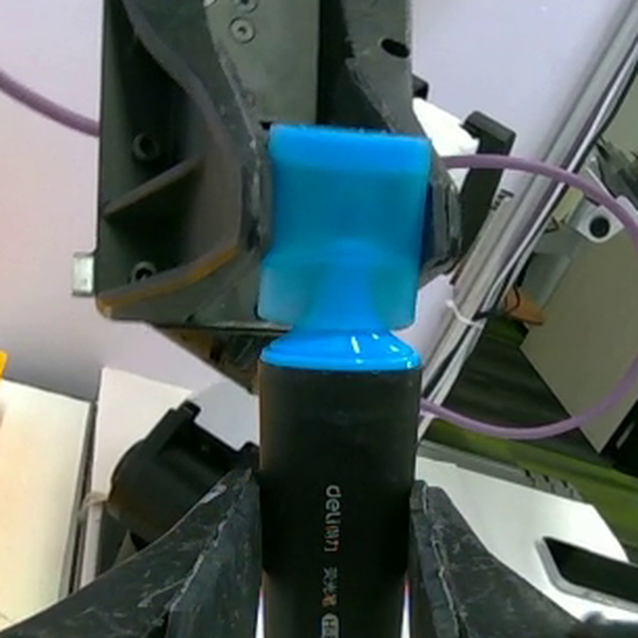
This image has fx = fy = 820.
[request] For a two-finger grasp, how wide is the blue cap (cm)?
[reply] 2.3 centimetres
[request] Estimate the camera's range to the blue highlighter. [cm]
[reply] 12.9 centimetres
